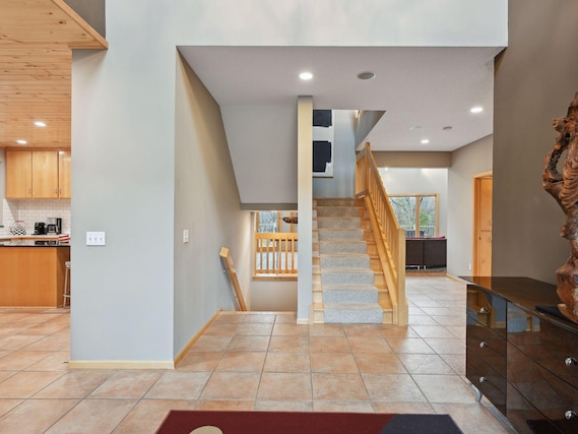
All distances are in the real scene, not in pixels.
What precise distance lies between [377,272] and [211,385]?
2.77 meters

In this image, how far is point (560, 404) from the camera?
1.57 m

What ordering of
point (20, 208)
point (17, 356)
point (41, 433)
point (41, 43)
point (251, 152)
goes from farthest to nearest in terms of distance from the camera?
point (20, 208) → point (251, 152) → point (17, 356) → point (41, 43) → point (41, 433)

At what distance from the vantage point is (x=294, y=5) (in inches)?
115

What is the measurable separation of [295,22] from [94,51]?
1736 mm

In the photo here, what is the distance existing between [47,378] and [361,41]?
382 cm

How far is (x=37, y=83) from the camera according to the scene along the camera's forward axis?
339 cm

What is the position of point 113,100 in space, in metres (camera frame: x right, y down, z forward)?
(-1.51, -1.00, 2.87)

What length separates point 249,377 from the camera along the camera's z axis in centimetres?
269

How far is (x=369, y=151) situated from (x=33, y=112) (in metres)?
4.91

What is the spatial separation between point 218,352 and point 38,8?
3011mm

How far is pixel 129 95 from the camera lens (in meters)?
2.88

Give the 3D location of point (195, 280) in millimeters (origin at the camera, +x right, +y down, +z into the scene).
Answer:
(-985, 664, 3521)

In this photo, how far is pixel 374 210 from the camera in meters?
5.46

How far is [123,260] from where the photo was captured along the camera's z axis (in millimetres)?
2865

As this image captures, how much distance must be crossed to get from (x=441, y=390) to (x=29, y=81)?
4.66 metres

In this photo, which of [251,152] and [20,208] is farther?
[20,208]

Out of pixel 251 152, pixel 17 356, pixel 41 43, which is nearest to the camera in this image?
pixel 41 43

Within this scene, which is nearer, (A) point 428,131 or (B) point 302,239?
(B) point 302,239

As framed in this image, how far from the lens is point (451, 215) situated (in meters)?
7.35

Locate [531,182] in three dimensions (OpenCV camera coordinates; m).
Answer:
(1.93, -0.27, 2.67)

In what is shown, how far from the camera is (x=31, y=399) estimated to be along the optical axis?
239cm

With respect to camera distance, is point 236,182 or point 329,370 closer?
point 329,370
